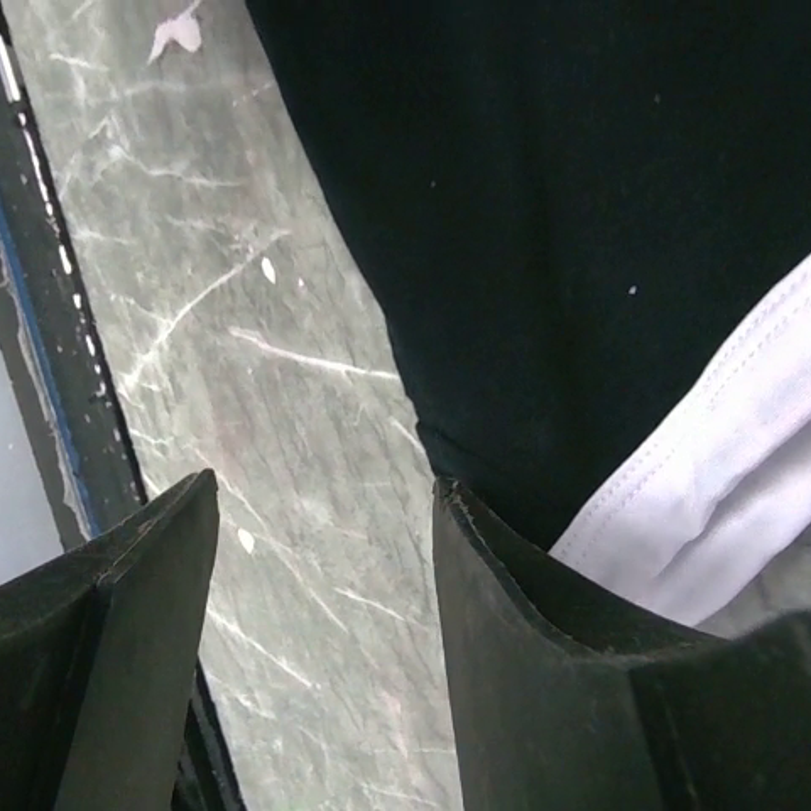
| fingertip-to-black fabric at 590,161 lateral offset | 5.2 centimetres to the right |
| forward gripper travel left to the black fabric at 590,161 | 4.3 centimetres |
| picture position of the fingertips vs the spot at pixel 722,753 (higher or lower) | higher |
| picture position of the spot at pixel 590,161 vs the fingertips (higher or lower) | higher |
